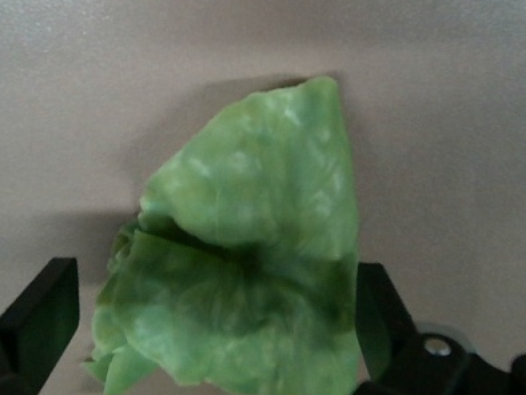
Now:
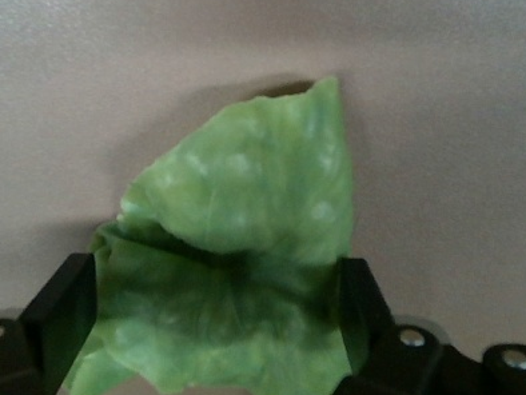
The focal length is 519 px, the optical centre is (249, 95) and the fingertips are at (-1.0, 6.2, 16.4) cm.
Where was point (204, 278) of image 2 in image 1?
[218, 270]
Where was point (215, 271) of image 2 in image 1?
[229, 263]
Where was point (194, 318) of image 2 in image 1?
[207, 306]
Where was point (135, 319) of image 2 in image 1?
[154, 309]
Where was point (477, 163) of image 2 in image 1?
[482, 165]
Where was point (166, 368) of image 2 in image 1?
[182, 358]
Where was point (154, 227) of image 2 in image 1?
[169, 223]
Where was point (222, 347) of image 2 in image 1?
[235, 339]
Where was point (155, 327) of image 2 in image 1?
[172, 316]
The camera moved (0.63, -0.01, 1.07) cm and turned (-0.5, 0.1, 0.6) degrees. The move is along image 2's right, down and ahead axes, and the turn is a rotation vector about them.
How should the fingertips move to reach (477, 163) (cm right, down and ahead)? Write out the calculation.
Match in image 1: (482, 165)
Lens distortion: small
Corrected for the turn = (482, 165) rotated by (0.5, -0.1, -0.6) degrees = (481, 158)
Disparity in y = 158 - 163 = -5 px, too small to triangulate
Depth ≈ 16.2 cm
Right of the camera = (x - centre x) * depth / focal length = (477 - 249) * 16.2 / 519 = 7.1 cm
Down from the camera = (y - centre y) * depth / focal length = (163 - 95) * 16.2 / 519 = 2.1 cm
Offset = (right, down, depth) - fingertips = (7.1, 2.1, 16.2) - (-1.0, 6.2, 16.4) = (8.1, -4.1, -0.2) cm
Would the fingertips close on that exact spot? no
